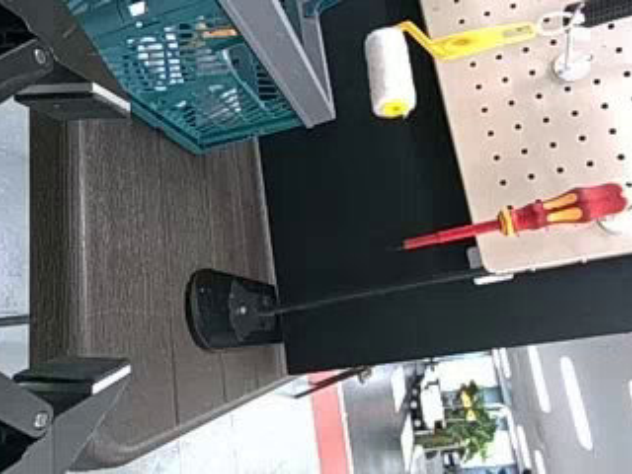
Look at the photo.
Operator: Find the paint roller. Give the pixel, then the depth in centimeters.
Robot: (386, 70), 41.1 centimetres
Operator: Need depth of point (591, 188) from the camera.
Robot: approximately 34.5 centimetres
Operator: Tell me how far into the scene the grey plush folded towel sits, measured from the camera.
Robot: grey plush folded towel not visible
